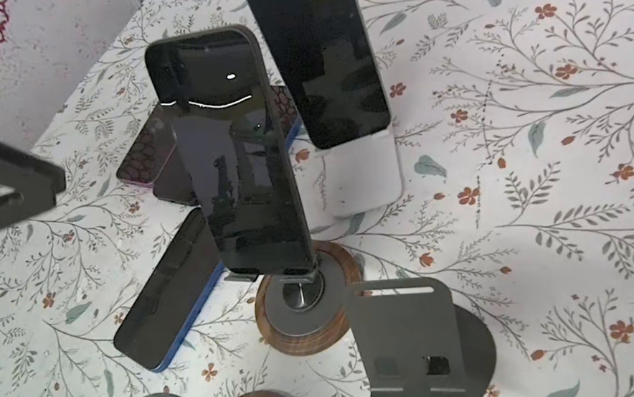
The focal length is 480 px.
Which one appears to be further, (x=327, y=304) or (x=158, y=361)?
(x=158, y=361)

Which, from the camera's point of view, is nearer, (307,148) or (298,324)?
(298,324)

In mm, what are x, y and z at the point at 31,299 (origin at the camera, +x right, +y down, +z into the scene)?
(-308, 105, 527)

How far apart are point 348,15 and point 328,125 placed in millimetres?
83

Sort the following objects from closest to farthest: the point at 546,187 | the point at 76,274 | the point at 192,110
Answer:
1. the point at 192,110
2. the point at 546,187
3. the point at 76,274

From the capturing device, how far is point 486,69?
446 millimetres

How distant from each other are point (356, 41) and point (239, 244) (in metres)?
0.161

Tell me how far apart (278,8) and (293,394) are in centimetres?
25.8

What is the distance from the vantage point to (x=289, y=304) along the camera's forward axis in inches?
14.84

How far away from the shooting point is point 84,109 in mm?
704

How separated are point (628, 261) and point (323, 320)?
0.212m

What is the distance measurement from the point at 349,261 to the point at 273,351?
90mm

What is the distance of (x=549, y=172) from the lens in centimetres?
36.3

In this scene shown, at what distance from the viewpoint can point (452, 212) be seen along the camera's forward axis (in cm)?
37.7

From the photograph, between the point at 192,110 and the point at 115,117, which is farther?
the point at 115,117

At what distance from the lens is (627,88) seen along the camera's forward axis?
376 mm

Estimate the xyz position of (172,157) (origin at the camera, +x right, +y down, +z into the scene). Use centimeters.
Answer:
(-15.8, -3.8, 55.2)

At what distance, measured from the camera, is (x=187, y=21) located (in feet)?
2.363

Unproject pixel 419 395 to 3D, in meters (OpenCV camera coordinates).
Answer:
(0.061, 0.109, 0.268)

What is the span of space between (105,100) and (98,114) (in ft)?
0.083

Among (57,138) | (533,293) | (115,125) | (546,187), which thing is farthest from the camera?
(57,138)

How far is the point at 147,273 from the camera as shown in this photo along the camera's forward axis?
0.480 m

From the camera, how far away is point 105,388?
420 mm
